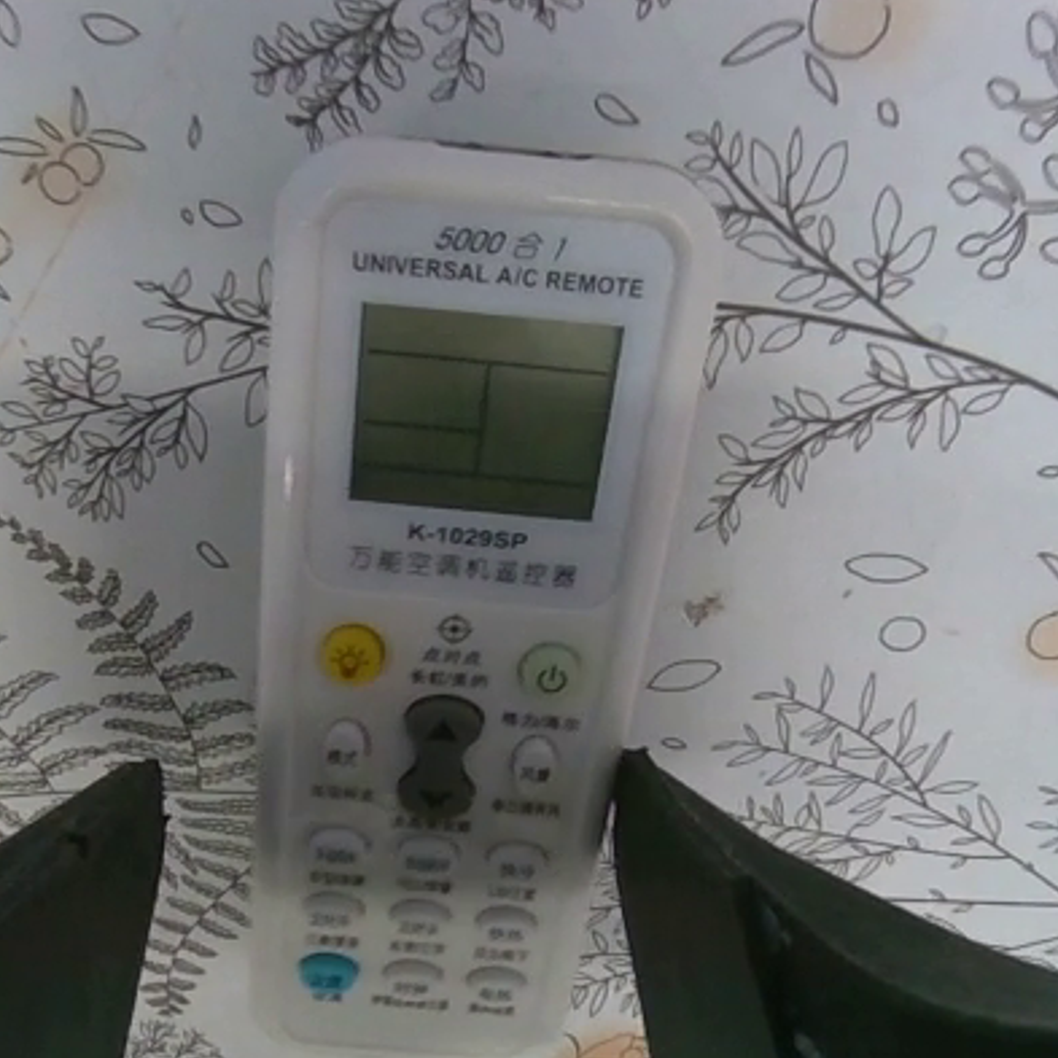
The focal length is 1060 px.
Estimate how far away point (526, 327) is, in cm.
11.6
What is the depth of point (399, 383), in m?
0.119
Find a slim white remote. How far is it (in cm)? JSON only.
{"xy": [494, 313], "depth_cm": 11.6}
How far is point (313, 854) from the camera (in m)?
0.148
